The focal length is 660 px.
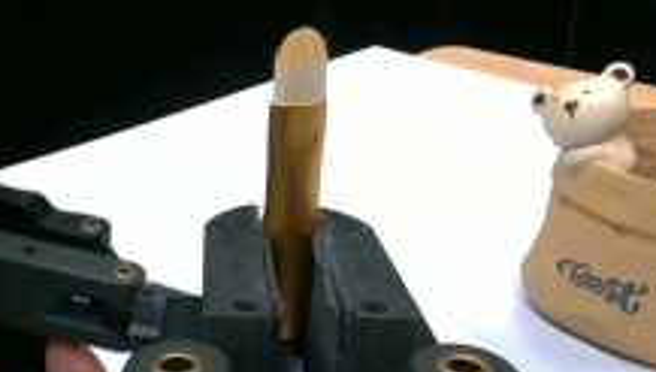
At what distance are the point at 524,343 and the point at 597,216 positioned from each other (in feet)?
0.202

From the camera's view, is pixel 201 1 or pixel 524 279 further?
pixel 201 1

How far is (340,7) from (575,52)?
1.558ft

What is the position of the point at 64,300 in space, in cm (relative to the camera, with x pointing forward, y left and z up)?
(14.5, 6.1, -2.7)

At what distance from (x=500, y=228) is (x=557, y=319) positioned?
0.085 metres

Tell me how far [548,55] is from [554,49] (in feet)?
0.057

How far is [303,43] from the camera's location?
0.284 ft

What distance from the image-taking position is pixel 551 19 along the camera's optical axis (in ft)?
4.609

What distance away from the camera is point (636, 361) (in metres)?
0.270

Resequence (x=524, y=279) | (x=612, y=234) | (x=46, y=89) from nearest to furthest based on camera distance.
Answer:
(x=612, y=234), (x=524, y=279), (x=46, y=89)

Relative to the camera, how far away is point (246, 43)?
1.273 meters

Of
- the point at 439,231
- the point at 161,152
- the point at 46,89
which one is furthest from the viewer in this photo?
the point at 46,89

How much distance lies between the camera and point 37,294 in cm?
14.2

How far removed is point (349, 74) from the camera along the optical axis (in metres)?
0.592

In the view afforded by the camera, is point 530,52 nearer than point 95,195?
No

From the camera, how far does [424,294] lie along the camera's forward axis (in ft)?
1.022

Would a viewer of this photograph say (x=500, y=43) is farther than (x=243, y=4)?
Yes

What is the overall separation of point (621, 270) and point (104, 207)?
0.287 m

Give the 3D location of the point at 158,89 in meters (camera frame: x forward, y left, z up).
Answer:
(1.168, 0.306, 0.174)

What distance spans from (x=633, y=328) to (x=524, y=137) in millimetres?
220

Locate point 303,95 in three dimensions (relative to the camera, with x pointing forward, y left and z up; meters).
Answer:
(0.087, 0.003, 0.012)

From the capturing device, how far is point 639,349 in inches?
10.26

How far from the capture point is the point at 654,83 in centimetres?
156.7
